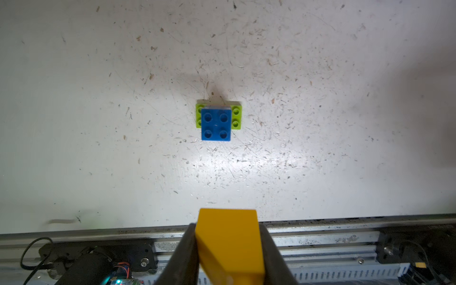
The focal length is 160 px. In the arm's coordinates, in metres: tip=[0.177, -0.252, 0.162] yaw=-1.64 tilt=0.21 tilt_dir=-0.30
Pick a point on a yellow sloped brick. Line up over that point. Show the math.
Yellow sloped brick: at (230, 251)
Going straight down, the gripper lands at: (222, 150)
Error right in the image ≈ 0.001 m
Error up in the image ≈ 0.014 m, ignoring height (the point only appears below the landing spot because of the viewpoint)
Image right, in the arm's axes = (cos(yaw), sin(yaw)) = (cos(-1.64), sin(-1.64)) = (-0.069, -0.998)
Image up, in the arm's axes = (-sin(yaw), cos(yaw)) = (0.998, -0.069)
Move = error right · image right + error up · image up = 0.001 · (-0.069, -0.998) + 0.014 · (0.998, -0.069) = (0.014, -0.002) m
Goal = tip + move = (0.177, -0.252) + (0.014, -0.002) = (0.191, -0.254) m
Length of the move = √(0.014² + (-0.002)²) = 0.014 m
Lined up before the move (within 0.02 m)? 0.014 < 0.02, so yes
